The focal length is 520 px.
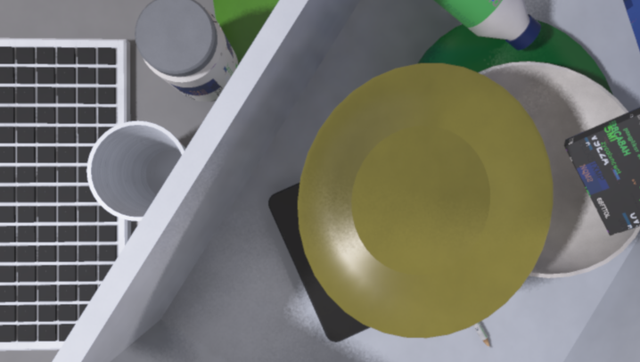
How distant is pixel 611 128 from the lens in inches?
15.63

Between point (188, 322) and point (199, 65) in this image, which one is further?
point (188, 322)

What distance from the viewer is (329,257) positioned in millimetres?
348

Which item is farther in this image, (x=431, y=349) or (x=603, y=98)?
(x=431, y=349)

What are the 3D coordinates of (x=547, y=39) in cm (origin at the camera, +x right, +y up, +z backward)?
(22.3, 13.8, -50.2)

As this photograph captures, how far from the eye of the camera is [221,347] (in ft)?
1.688

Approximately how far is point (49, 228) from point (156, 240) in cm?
26.1

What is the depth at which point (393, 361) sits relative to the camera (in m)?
0.516

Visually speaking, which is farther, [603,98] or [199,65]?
[603,98]

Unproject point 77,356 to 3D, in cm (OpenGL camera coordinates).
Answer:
(-13.9, -10.0, -29.8)

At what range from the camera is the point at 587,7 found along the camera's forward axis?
0.526m

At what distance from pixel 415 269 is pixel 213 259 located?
8.87 inches

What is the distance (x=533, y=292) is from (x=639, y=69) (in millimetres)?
255

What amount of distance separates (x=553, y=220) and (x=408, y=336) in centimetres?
20.0

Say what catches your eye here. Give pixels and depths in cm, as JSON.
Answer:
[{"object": "cup", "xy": [132, 167], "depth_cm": 48.8}, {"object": "jar", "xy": [185, 46], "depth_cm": 40.7}, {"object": "bottle", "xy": [486, 7], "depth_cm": 43.9}, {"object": "plate", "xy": [425, 201], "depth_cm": 37.4}]

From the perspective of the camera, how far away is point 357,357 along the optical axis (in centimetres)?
51.6

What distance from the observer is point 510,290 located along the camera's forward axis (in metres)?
0.376

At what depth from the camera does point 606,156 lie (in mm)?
404
